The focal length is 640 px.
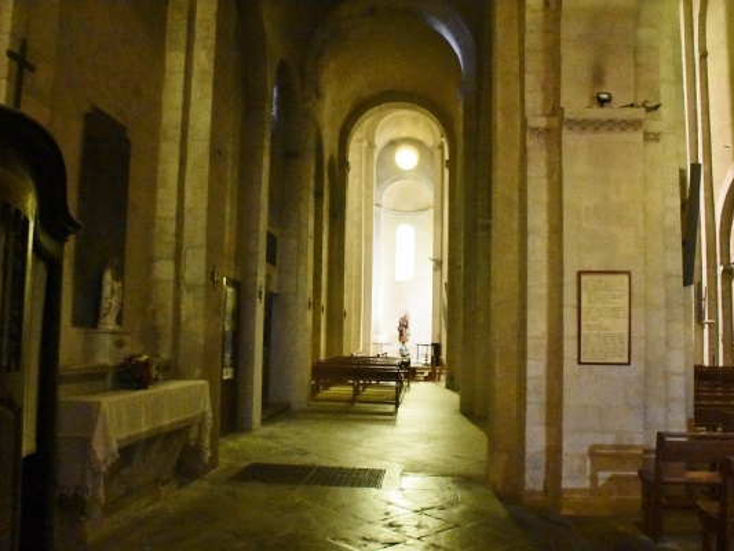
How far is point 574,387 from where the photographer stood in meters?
6.26

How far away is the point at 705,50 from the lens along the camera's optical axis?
18.1 metres

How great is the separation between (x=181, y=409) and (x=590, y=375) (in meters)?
4.07

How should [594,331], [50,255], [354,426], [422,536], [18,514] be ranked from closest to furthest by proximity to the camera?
1. [18,514]
2. [50,255]
3. [422,536]
4. [594,331]
5. [354,426]

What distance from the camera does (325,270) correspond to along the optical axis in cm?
1880

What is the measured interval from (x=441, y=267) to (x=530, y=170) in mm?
18823

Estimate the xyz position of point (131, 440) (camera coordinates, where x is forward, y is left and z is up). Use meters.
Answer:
(5.40, 1.99, -1.39)

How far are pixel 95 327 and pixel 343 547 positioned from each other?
3.17 m

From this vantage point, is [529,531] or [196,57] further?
[196,57]

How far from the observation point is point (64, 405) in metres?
4.98

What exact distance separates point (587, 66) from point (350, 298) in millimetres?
17771

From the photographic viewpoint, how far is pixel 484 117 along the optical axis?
13.6m

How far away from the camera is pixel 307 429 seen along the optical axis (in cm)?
1102

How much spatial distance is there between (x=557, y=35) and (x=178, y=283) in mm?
5050

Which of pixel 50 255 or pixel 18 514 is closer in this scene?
pixel 18 514

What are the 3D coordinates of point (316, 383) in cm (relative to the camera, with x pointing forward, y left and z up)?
(1520, 121, -257)

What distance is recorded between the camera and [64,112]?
5.78 m

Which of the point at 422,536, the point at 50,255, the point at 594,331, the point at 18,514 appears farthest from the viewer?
the point at 594,331

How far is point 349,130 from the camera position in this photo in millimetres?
19735

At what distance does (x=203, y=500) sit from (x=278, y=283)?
25.9 feet

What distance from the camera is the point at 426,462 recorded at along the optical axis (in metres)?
8.33

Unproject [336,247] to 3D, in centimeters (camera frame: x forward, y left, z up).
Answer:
(2013, 95, 89)
